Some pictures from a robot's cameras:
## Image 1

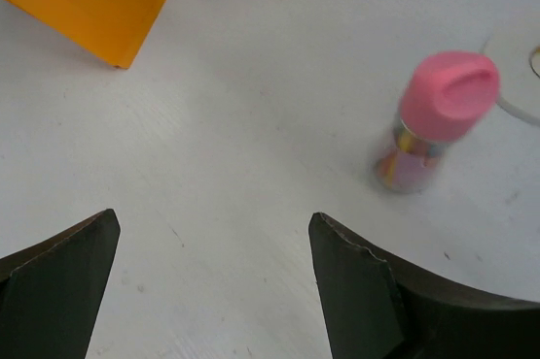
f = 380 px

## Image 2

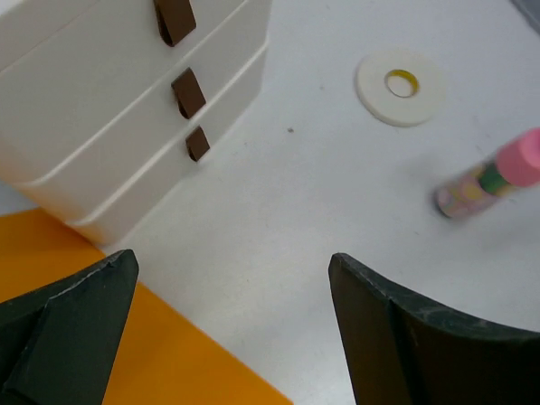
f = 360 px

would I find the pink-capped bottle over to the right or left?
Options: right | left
right
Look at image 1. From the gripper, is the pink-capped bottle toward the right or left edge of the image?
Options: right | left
right
